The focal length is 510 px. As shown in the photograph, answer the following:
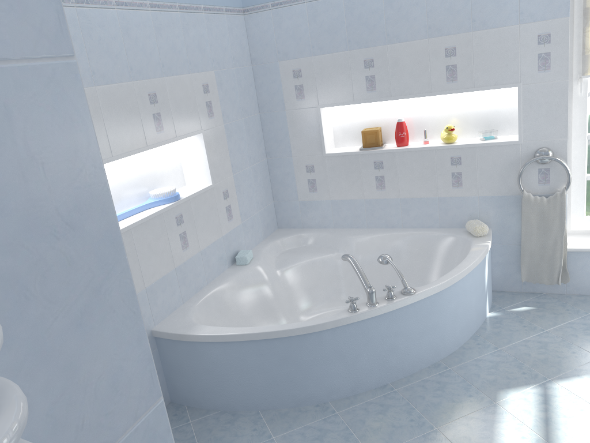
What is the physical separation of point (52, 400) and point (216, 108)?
2.93 m

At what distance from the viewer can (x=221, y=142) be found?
3.24m

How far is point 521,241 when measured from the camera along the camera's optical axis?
320 cm

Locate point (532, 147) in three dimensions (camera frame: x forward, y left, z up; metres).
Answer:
(3.06, -1.42, 0.44)

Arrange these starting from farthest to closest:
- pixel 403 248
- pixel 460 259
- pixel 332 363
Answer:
pixel 403 248 > pixel 460 259 > pixel 332 363

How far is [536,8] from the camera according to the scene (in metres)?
2.83

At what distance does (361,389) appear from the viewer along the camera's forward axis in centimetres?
260

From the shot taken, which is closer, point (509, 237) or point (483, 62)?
point (483, 62)

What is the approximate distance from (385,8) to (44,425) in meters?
3.19

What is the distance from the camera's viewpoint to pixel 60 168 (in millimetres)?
410

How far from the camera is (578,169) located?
10.4ft

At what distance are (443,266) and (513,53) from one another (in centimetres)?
136

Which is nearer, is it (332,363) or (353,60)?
(332,363)

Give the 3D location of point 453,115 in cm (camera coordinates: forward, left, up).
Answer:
(336, -104, 70)

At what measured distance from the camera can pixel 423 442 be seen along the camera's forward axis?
7.30 ft

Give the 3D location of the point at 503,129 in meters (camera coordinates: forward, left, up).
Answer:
(3.27, -1.33, 0.59)

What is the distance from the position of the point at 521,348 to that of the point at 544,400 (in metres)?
0.44

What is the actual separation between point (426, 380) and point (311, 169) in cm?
169

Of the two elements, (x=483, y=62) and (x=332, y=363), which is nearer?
(x=332, y=363)

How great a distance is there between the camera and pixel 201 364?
2.57 meters

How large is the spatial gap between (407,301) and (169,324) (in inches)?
48.3

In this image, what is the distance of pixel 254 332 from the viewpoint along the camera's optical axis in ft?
8.02

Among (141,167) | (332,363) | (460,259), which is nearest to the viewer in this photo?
(332,363)
